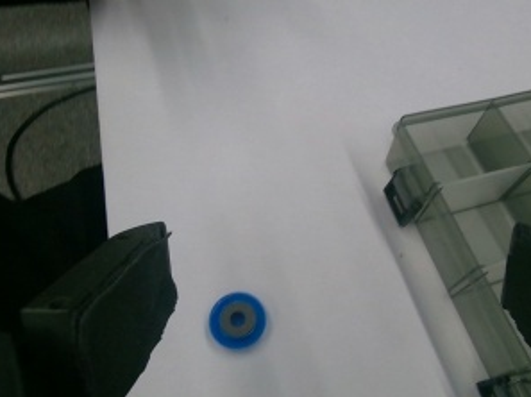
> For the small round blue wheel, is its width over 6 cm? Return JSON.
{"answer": false}
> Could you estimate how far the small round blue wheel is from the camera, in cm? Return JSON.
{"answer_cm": 20.1}
